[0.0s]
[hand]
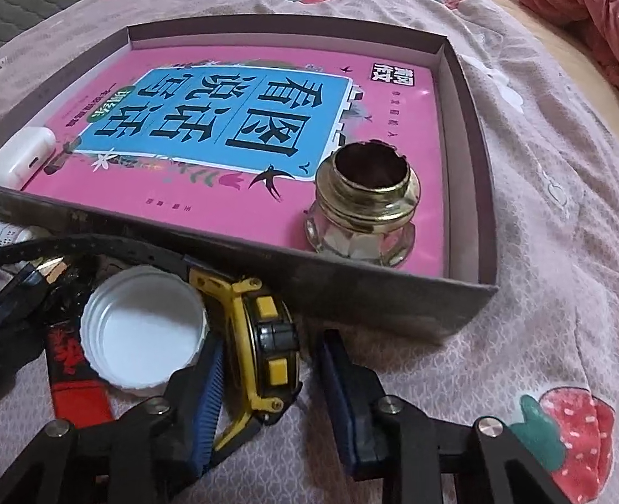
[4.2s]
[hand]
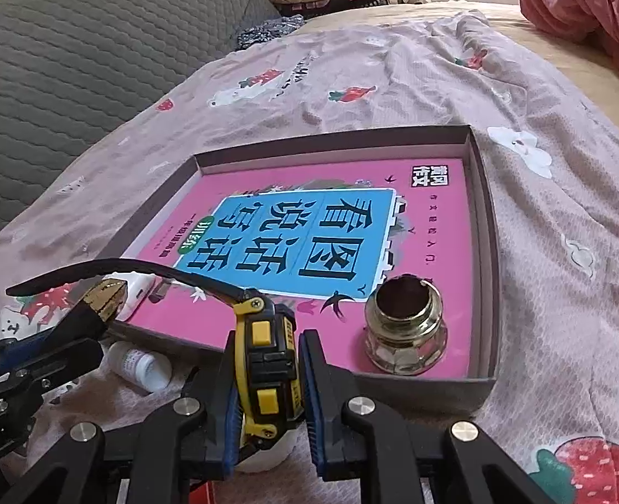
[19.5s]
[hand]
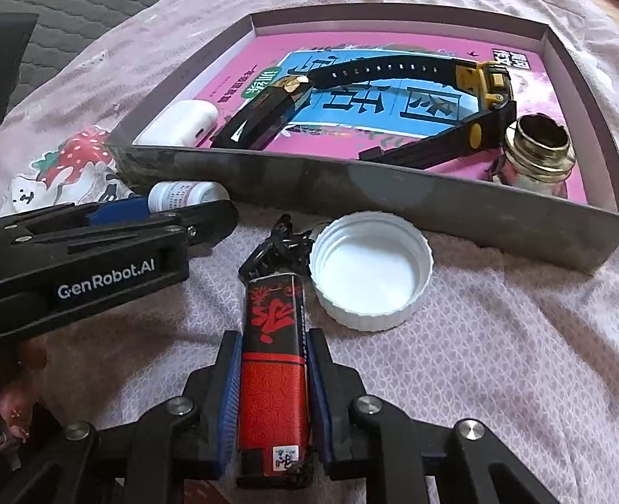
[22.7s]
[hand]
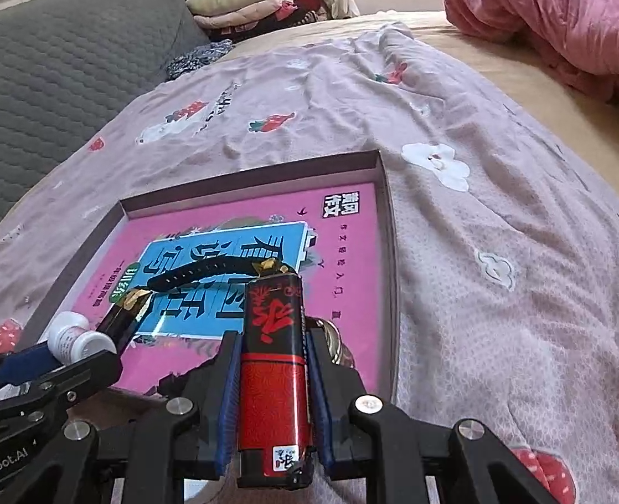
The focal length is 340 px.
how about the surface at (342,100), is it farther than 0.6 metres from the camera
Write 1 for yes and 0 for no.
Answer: 0
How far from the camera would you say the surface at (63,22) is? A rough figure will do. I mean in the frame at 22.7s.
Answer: 0.70 metres, roughly.
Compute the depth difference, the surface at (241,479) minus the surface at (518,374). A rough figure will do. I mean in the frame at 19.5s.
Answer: Depth difference is -0.02 metres.
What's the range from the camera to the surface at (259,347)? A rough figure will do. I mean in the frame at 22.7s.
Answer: I'd estimate 0.11 metres.
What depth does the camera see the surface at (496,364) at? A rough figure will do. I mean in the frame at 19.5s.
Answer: It's roughly 0.11 metres from the lens.
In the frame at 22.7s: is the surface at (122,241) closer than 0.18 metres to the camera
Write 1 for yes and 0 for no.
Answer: 0
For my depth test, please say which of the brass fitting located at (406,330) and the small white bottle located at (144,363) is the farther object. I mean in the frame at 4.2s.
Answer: The small white bottle is farther.
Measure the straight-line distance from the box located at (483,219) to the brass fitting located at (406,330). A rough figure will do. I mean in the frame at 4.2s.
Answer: The distance is about 0.10 metres.
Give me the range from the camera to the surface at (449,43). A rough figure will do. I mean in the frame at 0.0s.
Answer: Around 0.20 metres.
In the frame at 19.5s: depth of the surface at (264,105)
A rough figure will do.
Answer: About 0.18 metres.
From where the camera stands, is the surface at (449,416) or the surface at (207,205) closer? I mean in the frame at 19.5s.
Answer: Closer: the surface at (449,416)
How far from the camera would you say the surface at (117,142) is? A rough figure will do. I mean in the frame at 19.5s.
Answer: Roughly 0.20 metres from the viewpoint.
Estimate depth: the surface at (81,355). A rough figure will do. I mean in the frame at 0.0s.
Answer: 0.10 metres or so.
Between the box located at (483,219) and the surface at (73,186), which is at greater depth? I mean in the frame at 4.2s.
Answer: Farther: the surface at (73,186)
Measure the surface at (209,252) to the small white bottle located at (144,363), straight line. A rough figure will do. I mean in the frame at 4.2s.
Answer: About 0.11 metres, straight-line.
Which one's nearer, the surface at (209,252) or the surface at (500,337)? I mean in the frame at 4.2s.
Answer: the surface at (500,337)
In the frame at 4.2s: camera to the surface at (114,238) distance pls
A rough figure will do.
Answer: I'd say 0.28 metres.
